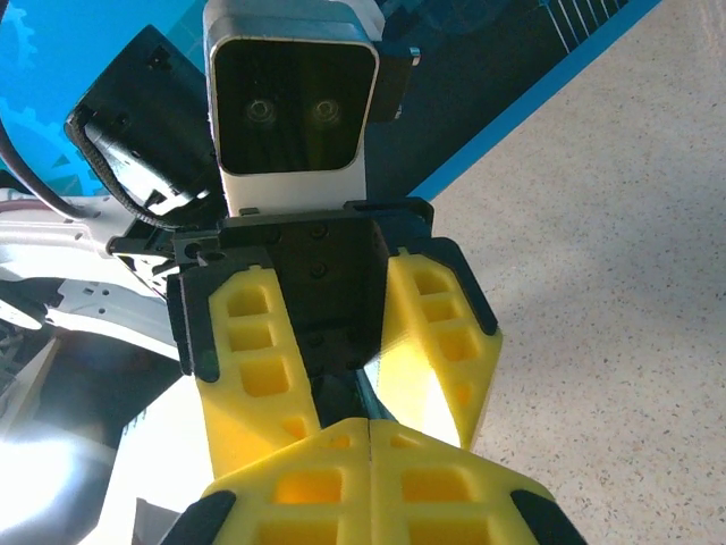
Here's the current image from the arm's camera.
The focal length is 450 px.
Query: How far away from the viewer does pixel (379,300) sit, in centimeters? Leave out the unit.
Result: 15.7
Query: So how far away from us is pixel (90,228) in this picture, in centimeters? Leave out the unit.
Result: 30.4
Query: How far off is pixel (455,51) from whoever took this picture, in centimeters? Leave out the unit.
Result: 66.8
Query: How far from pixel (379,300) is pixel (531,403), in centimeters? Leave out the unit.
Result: 31.0
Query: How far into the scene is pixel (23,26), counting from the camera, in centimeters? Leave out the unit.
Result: 52.6
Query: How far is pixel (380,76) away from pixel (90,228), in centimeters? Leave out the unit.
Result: 26.3
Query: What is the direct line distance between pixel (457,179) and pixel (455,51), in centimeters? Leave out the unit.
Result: 19.2
